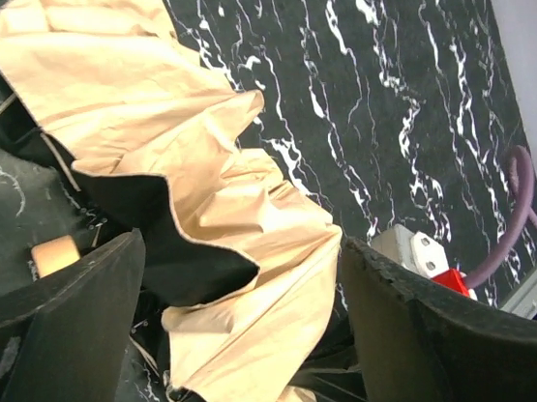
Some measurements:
the fabric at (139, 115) lateral displacement from the gripper axis	64 mm to the left
forward fingertip travel left to the fabric	123 mm
